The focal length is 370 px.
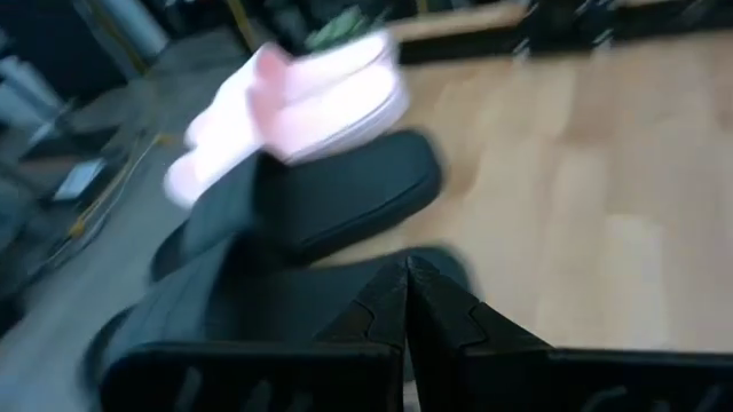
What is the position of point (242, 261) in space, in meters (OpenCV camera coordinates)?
(-0.082, 0.033, 0.239)

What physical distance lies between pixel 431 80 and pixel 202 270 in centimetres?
54.0

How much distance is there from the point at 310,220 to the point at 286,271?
0.136 ft

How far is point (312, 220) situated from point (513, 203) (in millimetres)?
260

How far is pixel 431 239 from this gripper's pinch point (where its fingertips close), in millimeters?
326

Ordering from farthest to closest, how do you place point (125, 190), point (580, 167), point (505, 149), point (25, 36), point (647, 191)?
1. point (25, 36)
2. point (125, 190)
3. point (505, 149)
4. point (580, 167)
5. point (647, 191)

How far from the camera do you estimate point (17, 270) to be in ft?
7.73

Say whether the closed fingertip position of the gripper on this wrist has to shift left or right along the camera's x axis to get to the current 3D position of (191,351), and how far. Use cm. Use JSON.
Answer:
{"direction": "left", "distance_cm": 2.7}

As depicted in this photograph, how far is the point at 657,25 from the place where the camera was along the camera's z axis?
495mm

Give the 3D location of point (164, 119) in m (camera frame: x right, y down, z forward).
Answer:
(-1.797, -0.792, 3.220)

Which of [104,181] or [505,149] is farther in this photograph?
[104,181]

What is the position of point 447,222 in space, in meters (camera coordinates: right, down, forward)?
(0.091, 0.015, 0.437)

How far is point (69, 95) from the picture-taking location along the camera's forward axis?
11.434 ft

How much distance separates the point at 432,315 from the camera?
71 mm

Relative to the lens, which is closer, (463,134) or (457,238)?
(457,238)

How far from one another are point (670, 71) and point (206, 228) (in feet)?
1.85

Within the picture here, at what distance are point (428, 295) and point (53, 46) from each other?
174.32 inches

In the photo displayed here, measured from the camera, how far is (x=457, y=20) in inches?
28.21

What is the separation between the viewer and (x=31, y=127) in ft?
12.60

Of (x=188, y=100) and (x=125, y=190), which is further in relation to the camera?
(x=188, y=100)

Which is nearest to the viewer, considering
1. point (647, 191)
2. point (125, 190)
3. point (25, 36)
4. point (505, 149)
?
point (647, 191)

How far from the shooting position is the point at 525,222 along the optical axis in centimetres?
40.0

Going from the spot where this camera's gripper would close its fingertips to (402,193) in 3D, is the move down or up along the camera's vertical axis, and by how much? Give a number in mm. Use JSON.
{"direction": "up", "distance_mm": 30}

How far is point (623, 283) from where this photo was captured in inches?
12.77

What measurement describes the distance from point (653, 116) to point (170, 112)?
141.94 inches

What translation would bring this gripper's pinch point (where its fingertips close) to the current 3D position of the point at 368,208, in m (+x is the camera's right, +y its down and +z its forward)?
(-0.011, -0.020, 0.138)

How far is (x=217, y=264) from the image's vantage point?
0.21 meters
